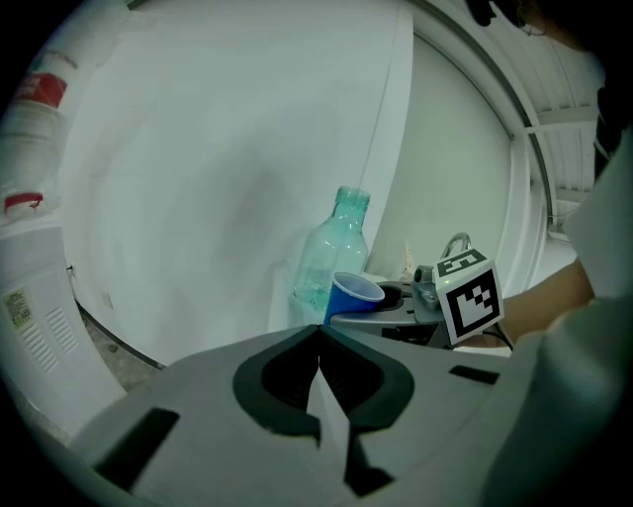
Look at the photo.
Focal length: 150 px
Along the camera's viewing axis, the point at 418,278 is 6.3 in out.
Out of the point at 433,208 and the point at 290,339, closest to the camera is the point at 290,339.
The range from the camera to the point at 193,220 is 13.2 in.
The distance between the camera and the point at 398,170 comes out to 20.8 in.
